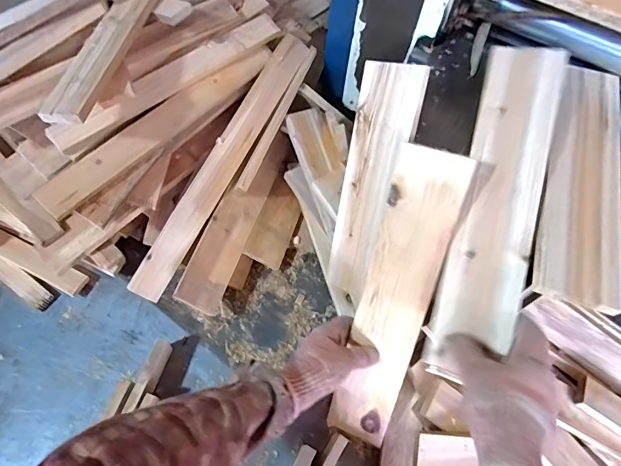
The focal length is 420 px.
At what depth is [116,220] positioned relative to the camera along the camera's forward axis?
0.638 m

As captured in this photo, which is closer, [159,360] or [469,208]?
[469,208]

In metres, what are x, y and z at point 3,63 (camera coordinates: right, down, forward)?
(-0.428, -0.234, 0.559)

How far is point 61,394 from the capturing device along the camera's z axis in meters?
0.614

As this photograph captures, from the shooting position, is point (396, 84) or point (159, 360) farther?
point (159, 360)

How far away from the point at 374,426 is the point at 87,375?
0.440 m

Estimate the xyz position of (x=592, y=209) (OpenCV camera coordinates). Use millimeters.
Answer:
(306, -24, 488)

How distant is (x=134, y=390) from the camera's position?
22.22 inches

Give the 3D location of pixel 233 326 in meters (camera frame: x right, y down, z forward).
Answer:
(-0.128, 0.154, 0.677)

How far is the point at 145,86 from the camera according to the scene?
2.068 feet

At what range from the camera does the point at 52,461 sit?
0.295 meters

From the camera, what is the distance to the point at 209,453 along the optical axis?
1.259 feet

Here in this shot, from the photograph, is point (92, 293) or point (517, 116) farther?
point (92, 293)

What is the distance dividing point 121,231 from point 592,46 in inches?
28.59

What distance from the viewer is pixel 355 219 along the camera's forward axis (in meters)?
0.578

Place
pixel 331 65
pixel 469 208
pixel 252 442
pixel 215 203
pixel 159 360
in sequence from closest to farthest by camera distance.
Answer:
pixel 252 442 → pixel 469 208 → pixel 159 360 → pixel 215 203 → pixel 331 65

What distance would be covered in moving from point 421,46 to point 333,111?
0.158 m

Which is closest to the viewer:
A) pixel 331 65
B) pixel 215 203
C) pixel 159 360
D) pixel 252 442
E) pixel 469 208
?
pixel 252 442

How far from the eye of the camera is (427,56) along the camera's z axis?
0.615 meters

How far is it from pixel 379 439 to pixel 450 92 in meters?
0.474

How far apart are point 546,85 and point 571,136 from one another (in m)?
0.070

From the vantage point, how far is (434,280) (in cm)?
49.8

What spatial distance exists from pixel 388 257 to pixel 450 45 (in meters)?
0.330
